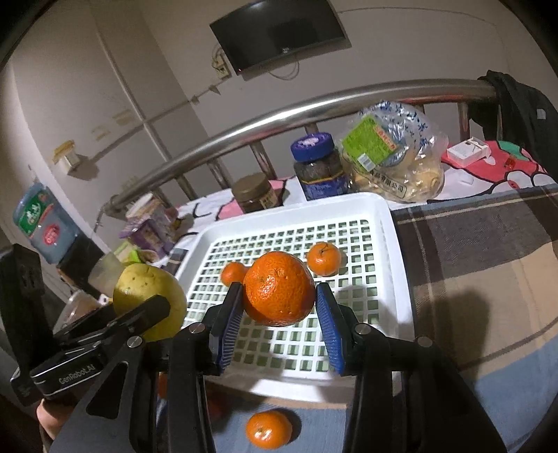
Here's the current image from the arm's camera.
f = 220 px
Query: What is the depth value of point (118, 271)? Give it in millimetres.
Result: 339mm.
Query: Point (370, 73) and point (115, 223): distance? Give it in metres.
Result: I'd say 1.733m.
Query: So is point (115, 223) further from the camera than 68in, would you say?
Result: no
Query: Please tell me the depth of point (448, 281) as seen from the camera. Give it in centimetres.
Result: It's about 17.5cm away.
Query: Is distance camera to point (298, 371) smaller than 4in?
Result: no
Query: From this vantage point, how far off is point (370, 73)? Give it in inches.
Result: 39.8in.
